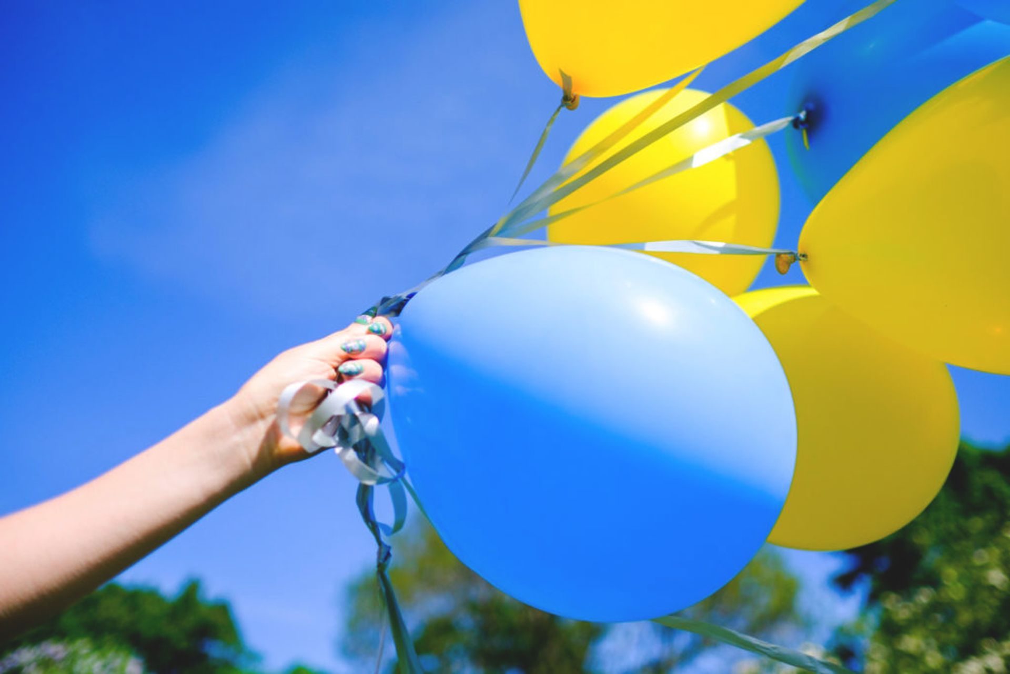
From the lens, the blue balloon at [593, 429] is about 50.4 cm away.
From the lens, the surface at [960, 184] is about 57.8 cm away.
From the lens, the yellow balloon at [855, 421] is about 68.8 cm away.
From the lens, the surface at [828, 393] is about 69.4 cm away.
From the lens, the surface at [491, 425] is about 52.0 cm away.
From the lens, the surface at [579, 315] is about 51.8 cm away.
